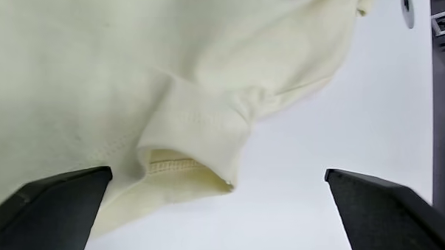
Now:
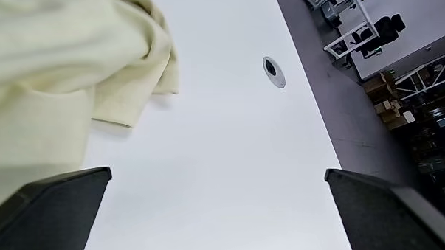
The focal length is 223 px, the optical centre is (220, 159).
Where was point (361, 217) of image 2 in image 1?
on the gripper
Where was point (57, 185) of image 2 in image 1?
on the gripper
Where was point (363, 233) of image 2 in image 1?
on the gripper
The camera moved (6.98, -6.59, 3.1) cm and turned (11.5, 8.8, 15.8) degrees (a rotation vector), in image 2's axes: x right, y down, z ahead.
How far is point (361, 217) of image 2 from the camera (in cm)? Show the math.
Match in image 1: it moves with the camera, so can't triangulate
Depth ≈ 7.5 cm
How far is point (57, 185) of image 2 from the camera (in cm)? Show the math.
Match in image 1: it moves with the camera, so can't triangulate
Depth ≈ 6.5 cm
